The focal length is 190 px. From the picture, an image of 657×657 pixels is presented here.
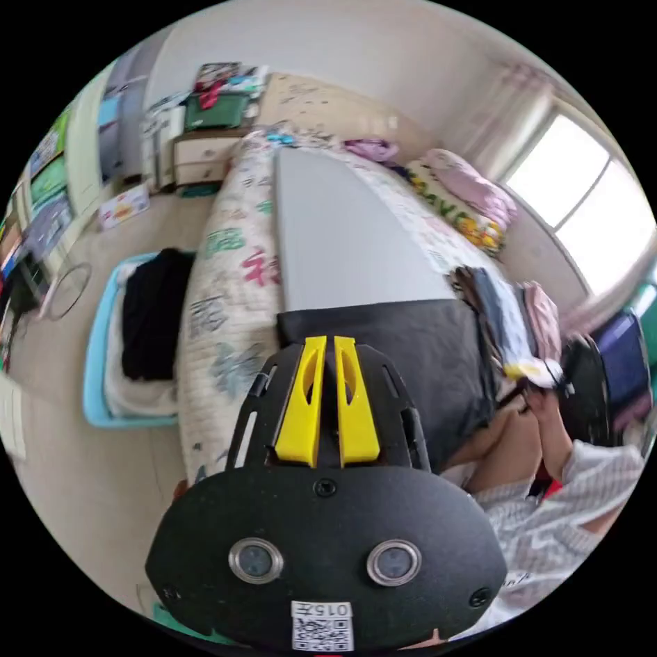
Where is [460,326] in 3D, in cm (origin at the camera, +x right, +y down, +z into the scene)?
(37.1, -0.8, 47.3)

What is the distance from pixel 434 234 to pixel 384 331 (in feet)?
2.60

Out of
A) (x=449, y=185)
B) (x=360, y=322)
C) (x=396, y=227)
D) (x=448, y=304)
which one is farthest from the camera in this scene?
(x=449, y=185)

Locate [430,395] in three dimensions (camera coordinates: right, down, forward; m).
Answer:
(0.190, 0.124, 0.323)

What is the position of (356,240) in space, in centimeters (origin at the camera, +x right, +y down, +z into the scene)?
(7.6, -24.3, 50.7)

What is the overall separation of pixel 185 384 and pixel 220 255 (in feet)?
0.87

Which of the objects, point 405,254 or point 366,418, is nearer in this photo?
point 366,418

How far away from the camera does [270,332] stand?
11.84 inches

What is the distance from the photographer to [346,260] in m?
0.44

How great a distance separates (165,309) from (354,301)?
1.733 ft

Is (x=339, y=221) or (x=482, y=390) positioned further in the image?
(x=339, y=221)

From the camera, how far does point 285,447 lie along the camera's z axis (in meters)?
0.06

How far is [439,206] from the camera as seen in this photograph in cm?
123.0

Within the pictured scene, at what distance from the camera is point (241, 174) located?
60.8cm

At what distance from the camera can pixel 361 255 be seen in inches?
18.69

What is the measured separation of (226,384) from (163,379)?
1.202 feet

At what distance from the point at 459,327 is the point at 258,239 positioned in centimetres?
56.7

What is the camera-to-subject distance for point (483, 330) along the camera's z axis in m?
0.51

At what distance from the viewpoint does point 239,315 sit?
30.1 cm

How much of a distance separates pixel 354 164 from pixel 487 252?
4.225 ft

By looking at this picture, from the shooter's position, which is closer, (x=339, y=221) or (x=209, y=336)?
(x=209, y=336)

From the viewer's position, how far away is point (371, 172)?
1152 mm

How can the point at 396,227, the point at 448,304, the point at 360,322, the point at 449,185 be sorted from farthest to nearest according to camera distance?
the point at 449,185 → the point at 396,227 → the point at 448,304 → the point at 360,322
